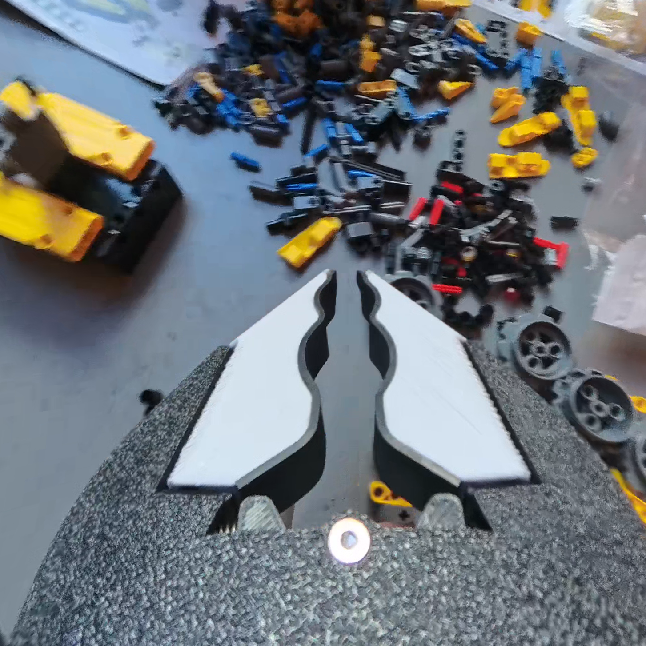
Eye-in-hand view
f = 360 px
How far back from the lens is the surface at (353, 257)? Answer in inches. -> About 7.8 in.
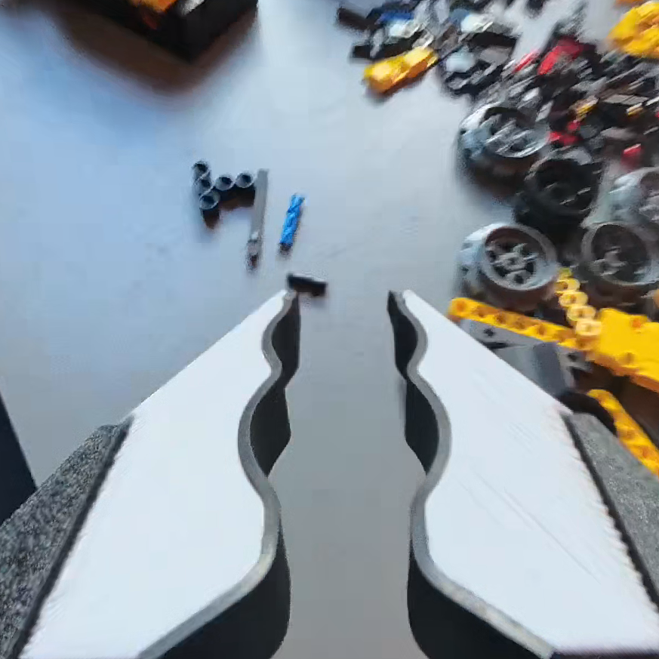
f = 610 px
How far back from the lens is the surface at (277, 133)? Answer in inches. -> About 10.7 in.
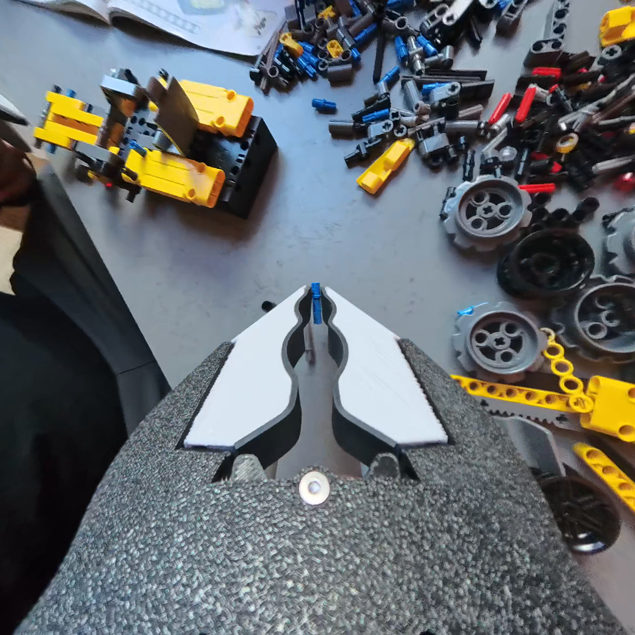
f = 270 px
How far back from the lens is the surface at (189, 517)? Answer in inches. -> About 1.9 in.
